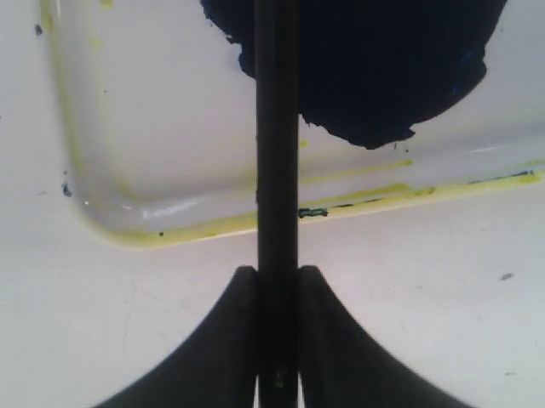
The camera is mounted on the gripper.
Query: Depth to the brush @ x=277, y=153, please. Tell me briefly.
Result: In this image, the depth of the brush @ x=277, y=153 is roughly 9.7 centimeters.
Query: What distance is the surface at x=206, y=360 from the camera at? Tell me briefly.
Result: From where the picture was taken, the surface at x=206, y=360 is about 7.2 centimeters away.
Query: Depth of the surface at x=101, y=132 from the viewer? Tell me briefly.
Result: Along the camera's viewing axis, the surface at x=101, y=132 is 18.2 centimeters out.
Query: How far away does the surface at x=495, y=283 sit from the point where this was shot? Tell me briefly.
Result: In camera coordinates, the surface at x=495, y=283 has a depth of 17.6 centimeters.
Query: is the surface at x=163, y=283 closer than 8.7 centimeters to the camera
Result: No.
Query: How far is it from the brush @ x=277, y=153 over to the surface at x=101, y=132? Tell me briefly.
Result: The 3D distance between the brush @ x=277, y=153 and the surface at x=101, y=132 comes to 11.4 centimeters.
